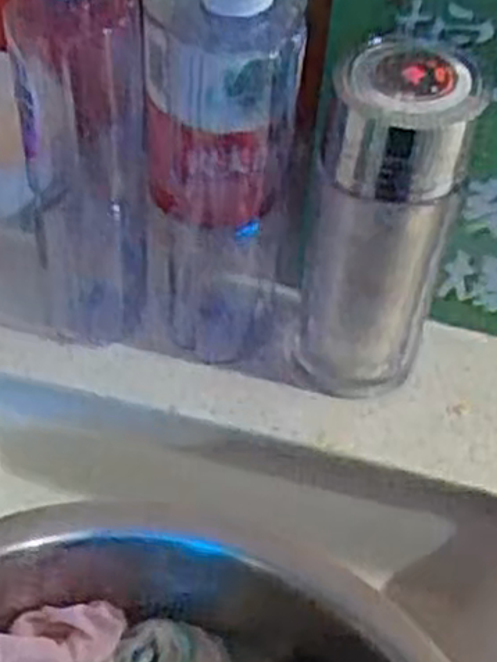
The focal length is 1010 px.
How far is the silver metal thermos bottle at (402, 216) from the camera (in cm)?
51.6
